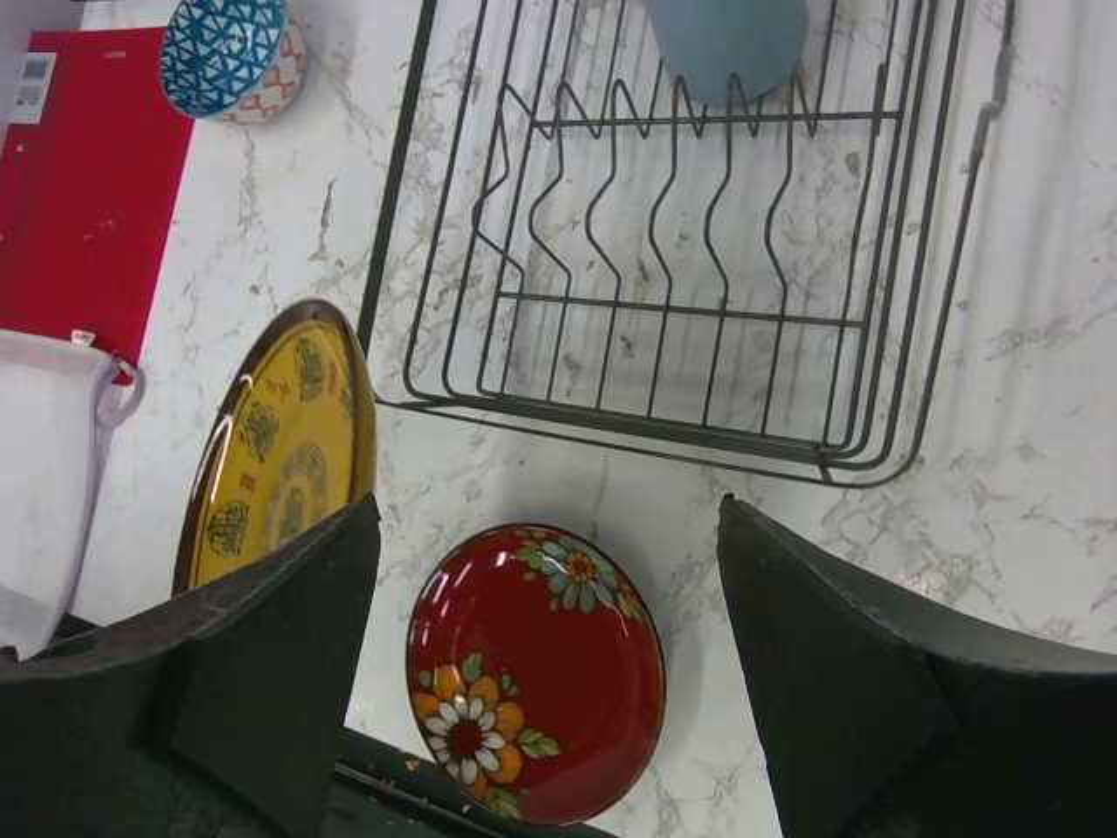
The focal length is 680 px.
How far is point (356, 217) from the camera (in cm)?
48.7
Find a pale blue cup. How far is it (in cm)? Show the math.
Position in the image: (711, 39)
Endpoints: (662, 54), (800, 54)
Size in pixels = 800 − 662 = 138 px
Actual size ≈ 7.1 cm
Distance from the camera = focal length × actual size ÷ size in pixels = 680 × 7.1 ÷ 138 = 35.0 cm
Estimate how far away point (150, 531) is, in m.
0.53
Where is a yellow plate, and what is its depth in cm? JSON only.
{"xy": [288, 458], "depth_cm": 24.7}
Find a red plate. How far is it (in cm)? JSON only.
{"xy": [533, 645], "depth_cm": 38.3}
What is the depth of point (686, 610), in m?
0.37
